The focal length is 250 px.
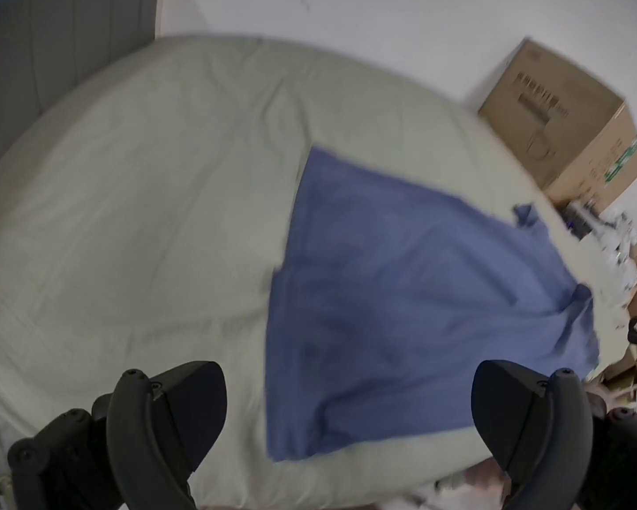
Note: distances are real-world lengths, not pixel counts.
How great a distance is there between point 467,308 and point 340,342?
0.560ft

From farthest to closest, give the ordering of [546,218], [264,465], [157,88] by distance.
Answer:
1. [546,218]
2. [157,88]
3. [264,465]

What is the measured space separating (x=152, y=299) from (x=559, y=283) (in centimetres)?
64.6

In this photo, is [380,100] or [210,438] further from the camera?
[380,100]

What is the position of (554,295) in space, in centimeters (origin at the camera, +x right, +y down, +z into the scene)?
(44.6, 8.2, 32.9)

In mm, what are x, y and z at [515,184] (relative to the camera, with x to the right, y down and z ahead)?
(574, -209, 563)

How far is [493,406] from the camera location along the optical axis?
6.3 centimetres

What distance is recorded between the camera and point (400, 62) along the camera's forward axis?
815mm

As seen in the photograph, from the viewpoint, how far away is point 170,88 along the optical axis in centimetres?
38.2

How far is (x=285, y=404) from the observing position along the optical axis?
0.586 feet

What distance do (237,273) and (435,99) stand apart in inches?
38.06

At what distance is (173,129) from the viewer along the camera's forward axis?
31.5 centimetres

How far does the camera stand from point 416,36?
0.705 meters

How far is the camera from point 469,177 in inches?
18.16

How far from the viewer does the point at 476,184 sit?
17.84 inches

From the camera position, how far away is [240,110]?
0.377m

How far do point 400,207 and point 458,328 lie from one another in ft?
0.588

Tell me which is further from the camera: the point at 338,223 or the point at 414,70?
the point at 414,70

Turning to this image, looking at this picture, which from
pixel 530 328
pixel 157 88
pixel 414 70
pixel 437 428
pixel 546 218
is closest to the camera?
pixel 437 428

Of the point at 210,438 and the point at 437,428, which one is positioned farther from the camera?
the point at 437,428

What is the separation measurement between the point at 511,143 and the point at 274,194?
1042 mm

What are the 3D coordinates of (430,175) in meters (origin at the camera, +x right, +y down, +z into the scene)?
(0.199, -0.145, 0.408)

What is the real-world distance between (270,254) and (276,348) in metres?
0.092
